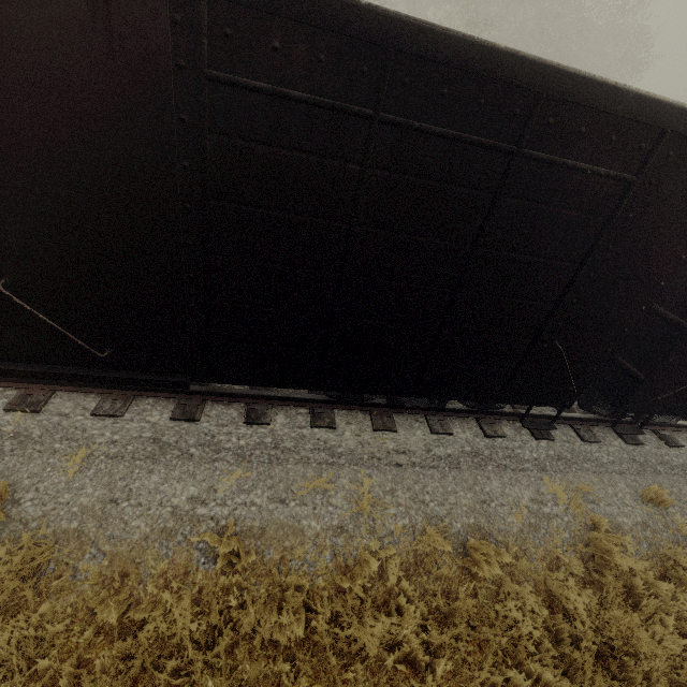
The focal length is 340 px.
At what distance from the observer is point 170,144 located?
108 inches

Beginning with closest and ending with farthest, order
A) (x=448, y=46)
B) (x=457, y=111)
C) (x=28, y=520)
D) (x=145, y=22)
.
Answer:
(x=145, y=22) < (x=448, y=46) < (x=457, y=111) < (x=28, y=520)

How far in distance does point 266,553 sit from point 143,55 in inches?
194

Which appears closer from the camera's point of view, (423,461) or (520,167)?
(520,167)

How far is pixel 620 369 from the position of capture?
18.3 ft

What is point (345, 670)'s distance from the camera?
370cm

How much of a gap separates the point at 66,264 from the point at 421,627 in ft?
18.2

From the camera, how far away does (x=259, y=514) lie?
4348 mm

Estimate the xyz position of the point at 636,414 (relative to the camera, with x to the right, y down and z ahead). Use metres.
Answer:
(5.76, 1.41, 6.76)

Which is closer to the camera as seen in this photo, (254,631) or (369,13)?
(369,13)

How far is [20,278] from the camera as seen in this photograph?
322cm

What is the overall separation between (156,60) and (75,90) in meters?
0.64

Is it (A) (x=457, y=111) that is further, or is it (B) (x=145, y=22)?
(A) (x=457, y=111)

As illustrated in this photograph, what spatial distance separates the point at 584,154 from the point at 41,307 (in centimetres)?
540

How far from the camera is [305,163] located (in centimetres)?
295

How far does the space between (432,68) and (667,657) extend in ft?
23.4

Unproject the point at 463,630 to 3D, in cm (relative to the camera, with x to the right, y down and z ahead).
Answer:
(139, 333, 398)

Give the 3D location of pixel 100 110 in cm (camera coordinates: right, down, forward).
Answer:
(-182, -174, 257)

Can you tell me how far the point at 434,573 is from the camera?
4453 millimetres

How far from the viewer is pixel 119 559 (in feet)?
12.6

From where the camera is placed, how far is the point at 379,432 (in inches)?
223

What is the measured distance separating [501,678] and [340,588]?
1.87 m

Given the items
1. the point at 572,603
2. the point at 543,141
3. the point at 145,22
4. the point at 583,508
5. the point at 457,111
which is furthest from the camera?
the point at 583,508
